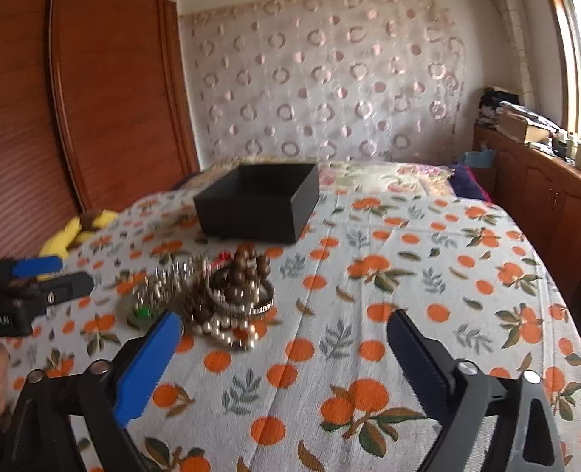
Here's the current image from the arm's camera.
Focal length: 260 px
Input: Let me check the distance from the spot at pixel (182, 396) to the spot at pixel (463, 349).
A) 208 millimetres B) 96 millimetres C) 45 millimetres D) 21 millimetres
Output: A) 208 millimetres
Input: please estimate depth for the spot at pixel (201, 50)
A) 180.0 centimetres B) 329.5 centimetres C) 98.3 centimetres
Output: A) 180.0 centimetres
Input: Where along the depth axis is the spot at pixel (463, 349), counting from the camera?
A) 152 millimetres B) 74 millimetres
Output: A) 152 millimetres
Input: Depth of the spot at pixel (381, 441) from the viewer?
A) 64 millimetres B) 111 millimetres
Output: B) 111 millimetres
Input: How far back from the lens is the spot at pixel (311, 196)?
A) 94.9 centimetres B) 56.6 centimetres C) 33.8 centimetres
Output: C) 33.8 centimetres
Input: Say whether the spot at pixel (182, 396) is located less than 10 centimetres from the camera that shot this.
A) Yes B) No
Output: B) No
